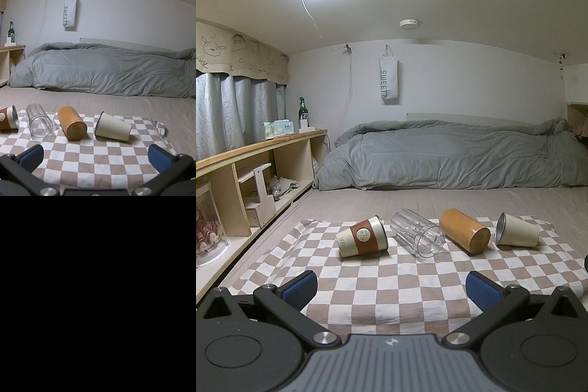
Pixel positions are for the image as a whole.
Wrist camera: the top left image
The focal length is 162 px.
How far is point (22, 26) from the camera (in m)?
1.38
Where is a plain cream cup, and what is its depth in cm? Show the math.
Position in the image: (113, 126)
Edges: (96, 124), (130, 130)
Apparent size = sqrt((130 - 96)^2 + (130 - 124)^2) = 35 px
True size: about 10.7 cm
Depth = focal length * true size / apparent size = 162 * 10.7 / 35 = 49.5 cm
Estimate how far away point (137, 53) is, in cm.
141.6
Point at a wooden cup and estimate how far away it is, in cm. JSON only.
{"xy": [71, 123], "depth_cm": 46.8}
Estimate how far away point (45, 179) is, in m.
0.34
